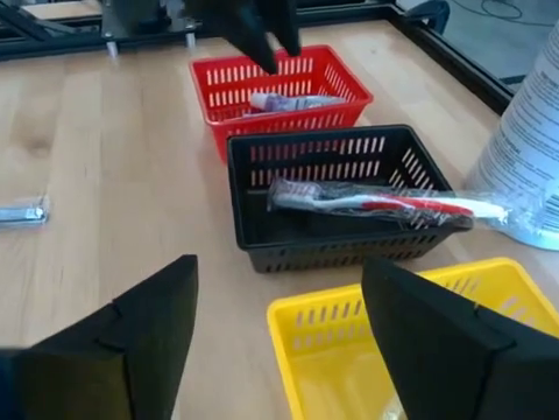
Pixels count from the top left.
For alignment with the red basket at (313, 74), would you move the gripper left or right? right
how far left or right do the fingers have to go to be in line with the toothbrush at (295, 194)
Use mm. right 27 millimeters
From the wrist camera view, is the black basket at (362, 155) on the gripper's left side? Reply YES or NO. NO
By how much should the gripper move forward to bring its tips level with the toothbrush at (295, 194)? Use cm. 19.6 centimeters
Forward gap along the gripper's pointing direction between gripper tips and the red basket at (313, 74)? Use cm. 34.5 centimeters
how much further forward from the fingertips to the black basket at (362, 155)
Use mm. 227 millimeters
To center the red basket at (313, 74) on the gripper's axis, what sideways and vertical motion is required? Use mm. right 60 millimeters; up 48 millimeters
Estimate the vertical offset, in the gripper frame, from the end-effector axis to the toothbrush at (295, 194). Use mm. down 41 millimeters
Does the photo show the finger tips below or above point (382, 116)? below
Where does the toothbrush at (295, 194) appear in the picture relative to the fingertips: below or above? above
